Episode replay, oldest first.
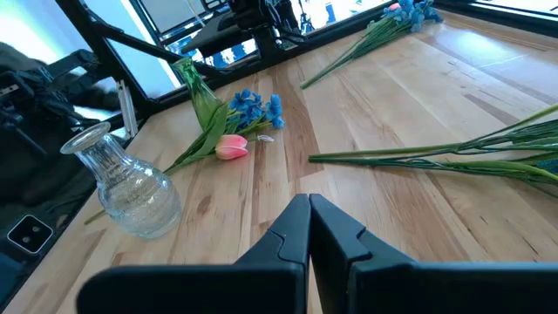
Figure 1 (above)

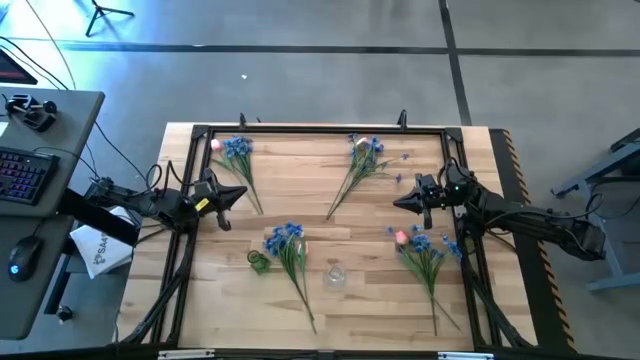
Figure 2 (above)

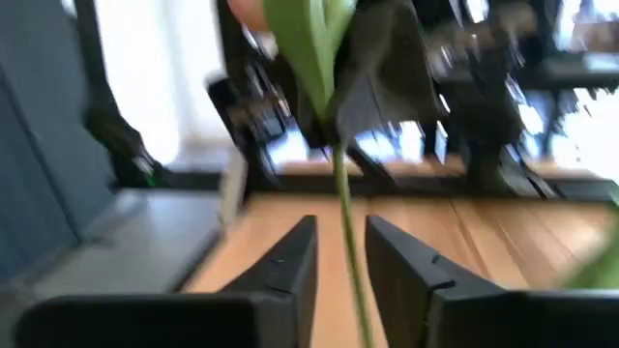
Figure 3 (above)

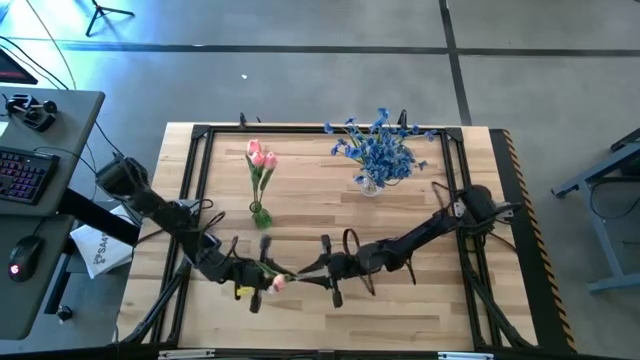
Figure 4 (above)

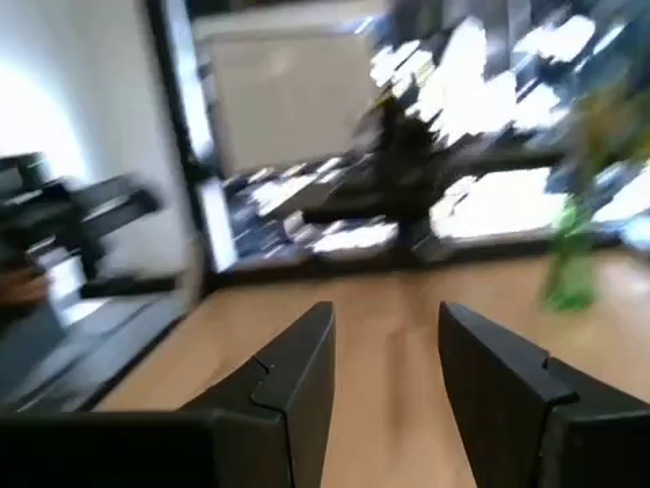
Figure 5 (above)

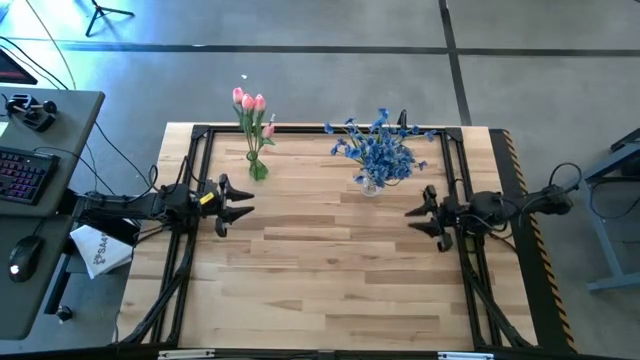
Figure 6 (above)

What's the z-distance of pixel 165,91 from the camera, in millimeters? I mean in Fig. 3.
about 3089 millimeters
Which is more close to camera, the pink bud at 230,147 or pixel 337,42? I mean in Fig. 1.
the pink bud at 230,147
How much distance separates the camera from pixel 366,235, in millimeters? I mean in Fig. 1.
about 71 millimeters
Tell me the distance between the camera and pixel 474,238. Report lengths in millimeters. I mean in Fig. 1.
about 199 millimeters
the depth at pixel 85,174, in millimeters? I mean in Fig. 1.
about 565 millimeters
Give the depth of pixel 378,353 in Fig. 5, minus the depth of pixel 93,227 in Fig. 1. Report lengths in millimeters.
98 millimeters
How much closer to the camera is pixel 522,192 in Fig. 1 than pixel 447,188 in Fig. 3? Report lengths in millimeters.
270 millimeters
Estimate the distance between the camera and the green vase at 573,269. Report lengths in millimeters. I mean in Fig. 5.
about 545 millimeters
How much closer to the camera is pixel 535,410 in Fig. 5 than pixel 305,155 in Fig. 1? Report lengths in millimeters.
292 millimeters
